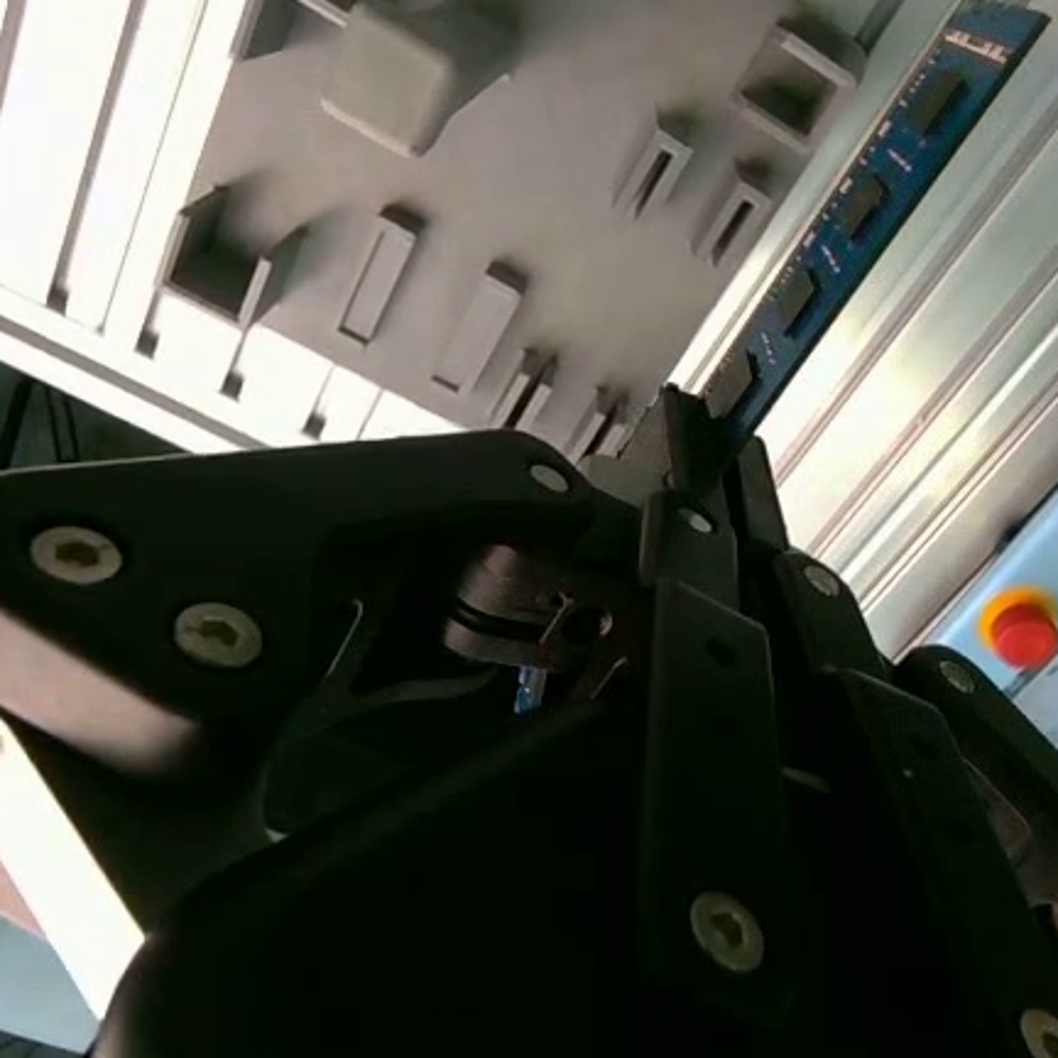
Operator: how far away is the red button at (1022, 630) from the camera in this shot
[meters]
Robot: Close to 0.438 m.
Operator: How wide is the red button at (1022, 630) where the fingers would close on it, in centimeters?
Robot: That'd be about 2.9 cm.
